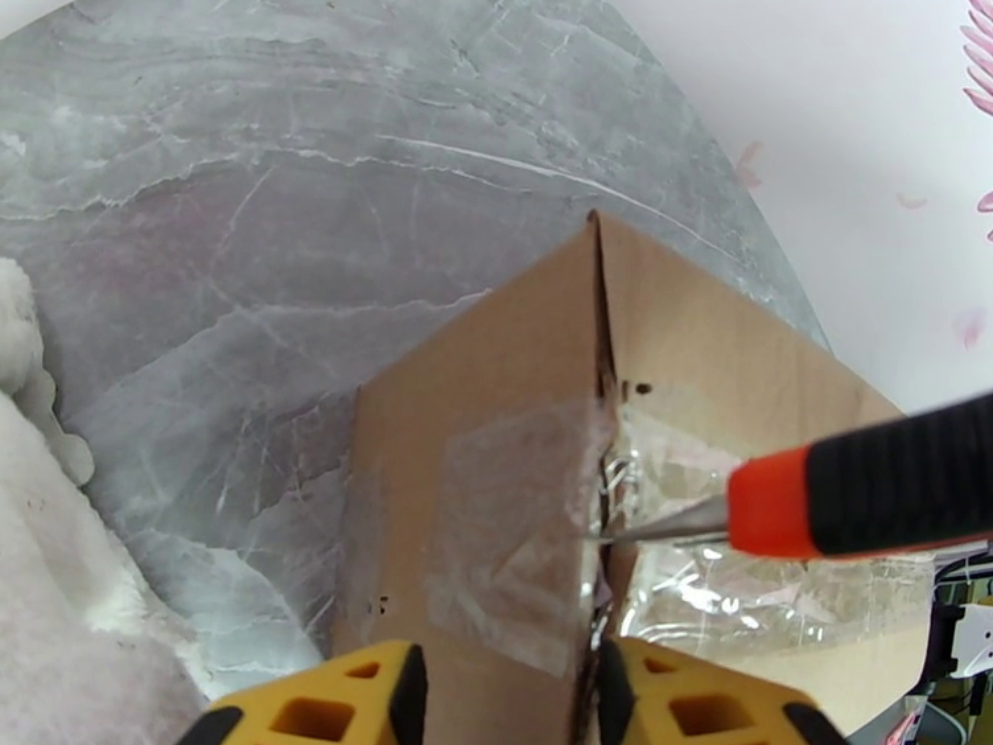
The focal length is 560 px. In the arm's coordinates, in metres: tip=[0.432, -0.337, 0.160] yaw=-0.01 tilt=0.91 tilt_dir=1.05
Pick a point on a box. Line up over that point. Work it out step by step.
Box: pixel (482, 436)
Where the gripper would land: (477, 642)
Error right in the image ≈ 0.009 m
Error up in the image ≈ 0.047 m
Image right, in the arm's axes = (cos(yaw), sin(yaw)) = (cos(-0.01), sin(-0.01)) = (1.000, -0.010)
Image up, in the arm's axes = (-sin(yaw), cos(yaw)) = (0.010, 1.000)
Move = error right * image right + error up * image up = 0.009 * (1.000, -0.010) + 0.047 * (0.010, 1.000) = (0.009, 0.047) m
New position = tip + move = (0.432, -0.337) + (0.009, 0.047) = (0.441, -0.290) m
Distance to move = sqrt(0.009^2 + 0.047^2) = 0.048 m
Lined up before moving (within 0.02 m)? 0.048 >= 0.02, so no
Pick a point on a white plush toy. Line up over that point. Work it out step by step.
White plush toy: pixel (101, 695)
Where the gripper would land: (477, 642)
Error right in the image ≈ -0.104 m
Error up in the image ≈ -0.058 m
Image right, in the arm's axes = (cos(yaw), sin(yaw)) = (cos(-0.01), sin(-0.01)) = (1.000, -0.010)
Image up, in the arm's axes = (-sin(yaw), cos(yaw)) = (0.010, 1.000)
Move = error right * image right + error up * image up = -0.104 * (1.000, -0.010) + (-0.058) * (0.010, 1.000) = (-0.105, -0.057) m
New position = tip + move = (0.432, -0.337) + (-0.105, -0.057) = (0.327, -0.394) m
Distance to move = sqrt((-0.105)^2 + (-0.057)^2) = 0.119 m
Lined up before moving (within 0.02 m)? 0.119 >= 0.02, so no
